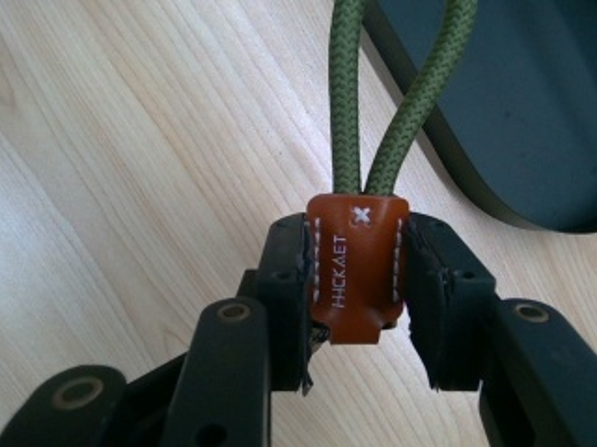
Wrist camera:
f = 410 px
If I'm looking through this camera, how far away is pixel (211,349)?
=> Approx. 2.4 inches.
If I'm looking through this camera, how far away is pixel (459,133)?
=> Approx. 9.2 inches.
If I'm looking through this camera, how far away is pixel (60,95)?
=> Approx. 8.6 inches.
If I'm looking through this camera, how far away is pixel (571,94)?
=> Approx. 9.4 inches.
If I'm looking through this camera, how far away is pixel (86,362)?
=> Approx. 8.7 inches.
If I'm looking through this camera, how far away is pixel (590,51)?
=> Approx. 9.4 inches.
